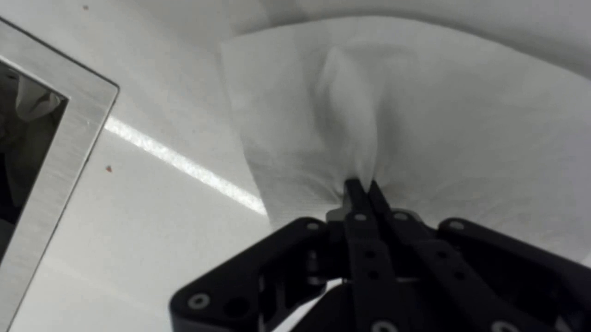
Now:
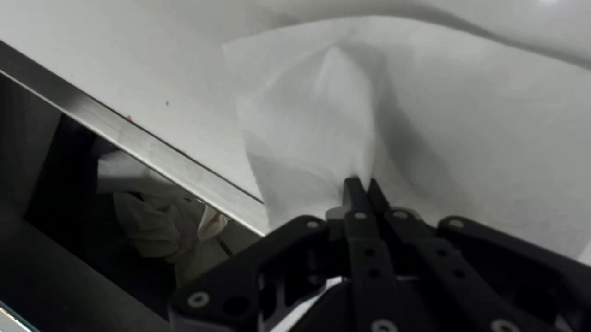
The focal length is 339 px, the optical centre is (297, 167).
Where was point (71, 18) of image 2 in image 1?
out of view
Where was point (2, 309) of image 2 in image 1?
out of view
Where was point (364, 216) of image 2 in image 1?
on the gripper
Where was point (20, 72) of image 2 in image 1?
out of view
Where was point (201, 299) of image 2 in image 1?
on the gripper
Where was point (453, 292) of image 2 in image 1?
on the gripper
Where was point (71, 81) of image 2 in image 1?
out of view
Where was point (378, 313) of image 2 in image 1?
on the gripper
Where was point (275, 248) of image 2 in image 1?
on the gripper
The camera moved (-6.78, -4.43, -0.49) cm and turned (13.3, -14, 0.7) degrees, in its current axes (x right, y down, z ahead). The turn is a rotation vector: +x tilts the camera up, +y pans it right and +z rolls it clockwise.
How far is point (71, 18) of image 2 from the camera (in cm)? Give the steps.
Match in image 1: out of view, so can't triangulate
Depth by eye ≈ 20.7 cm
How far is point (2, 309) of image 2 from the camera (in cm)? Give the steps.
Match in image 1: out of view, so can't triangulate
Depth by eye ≈ 24.4 cm
